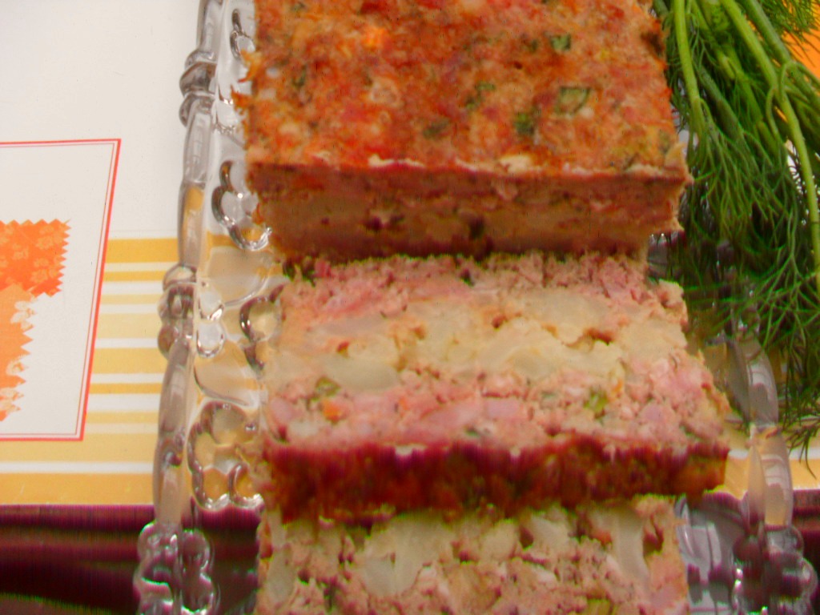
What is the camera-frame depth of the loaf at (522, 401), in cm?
21.8
